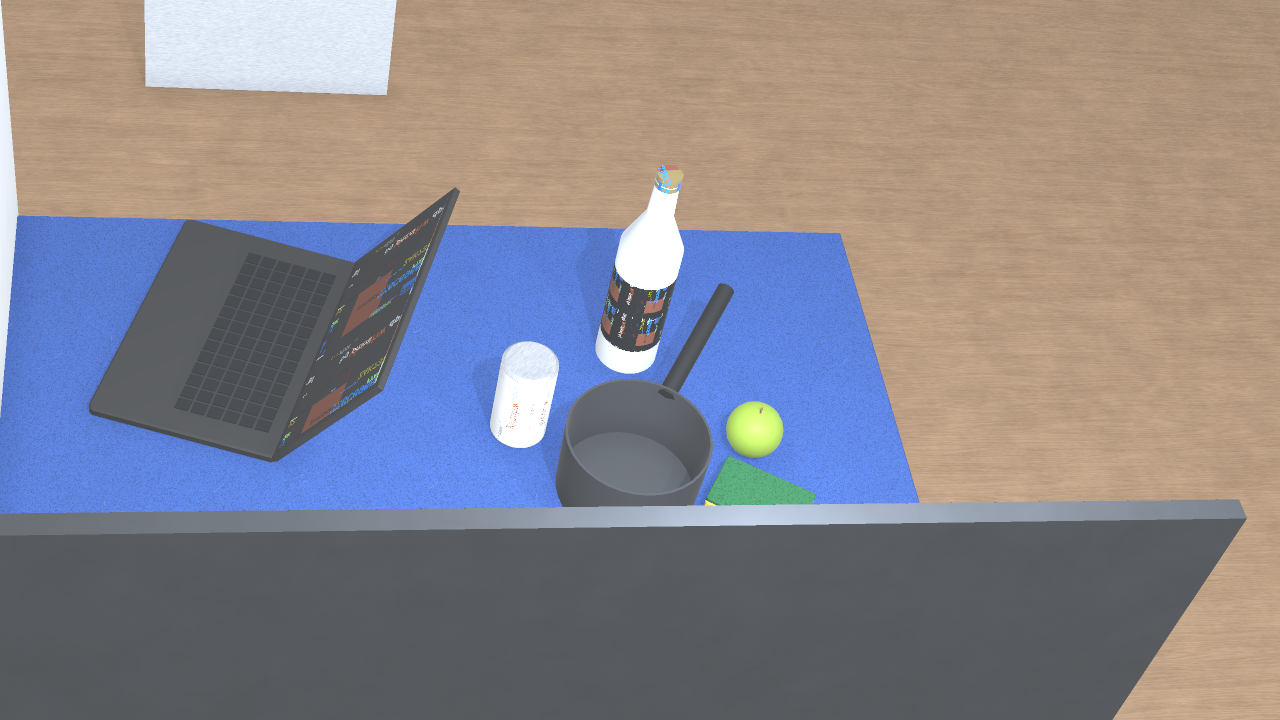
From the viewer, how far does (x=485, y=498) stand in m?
2.240

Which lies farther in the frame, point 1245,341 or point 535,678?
point 1245,341

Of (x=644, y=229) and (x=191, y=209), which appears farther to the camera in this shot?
(x=191, y=209)

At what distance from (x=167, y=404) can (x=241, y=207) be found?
1317mm

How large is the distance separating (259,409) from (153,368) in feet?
0.441

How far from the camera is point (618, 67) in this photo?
3942mm

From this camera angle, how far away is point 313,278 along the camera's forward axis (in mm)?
2401

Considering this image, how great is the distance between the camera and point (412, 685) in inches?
65.13

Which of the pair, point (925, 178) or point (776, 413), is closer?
point (776, 413)

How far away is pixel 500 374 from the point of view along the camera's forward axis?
87.92 inches

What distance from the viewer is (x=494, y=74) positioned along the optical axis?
3861 mm

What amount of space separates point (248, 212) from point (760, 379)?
1385 millimetres

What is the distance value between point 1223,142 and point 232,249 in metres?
2.457

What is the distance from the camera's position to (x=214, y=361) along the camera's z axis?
7.504 ft

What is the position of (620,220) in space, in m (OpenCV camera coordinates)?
(-0.036, -0.260, 3.648)

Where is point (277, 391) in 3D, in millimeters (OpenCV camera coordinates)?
(-421, 37, 2274)

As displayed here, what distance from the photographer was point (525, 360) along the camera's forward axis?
2.226m
